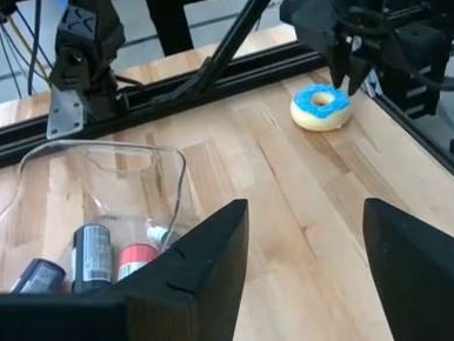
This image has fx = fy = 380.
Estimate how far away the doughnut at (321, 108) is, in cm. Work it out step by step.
Real size: about 7.7 cm
Edge pixels: (291, 107), (349, 107)
Size in the image = 349 - 291 = 58 px
Distance from the camera = focal length * real size / size in the image = 380 * 7.7 / 58 = 50.4 cm
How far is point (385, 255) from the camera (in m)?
0.090
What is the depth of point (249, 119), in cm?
54.2
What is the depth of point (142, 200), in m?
0.448
